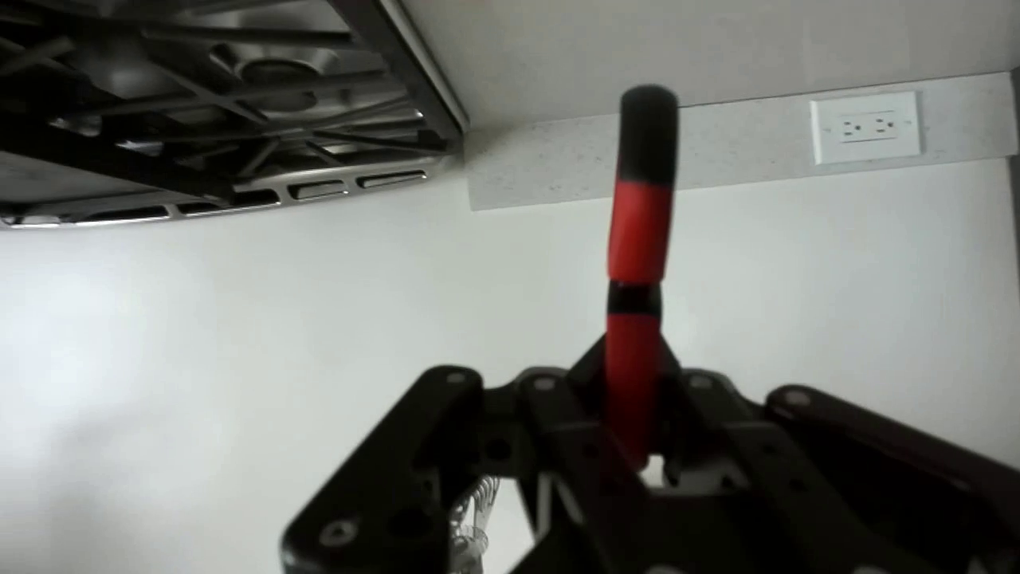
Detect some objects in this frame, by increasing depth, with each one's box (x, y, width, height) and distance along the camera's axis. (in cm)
- gas stove: [0, 0, 467, 229], 46.6 cm
- white electrical outlet: [811, 92, 110, 72], 74.3 cm

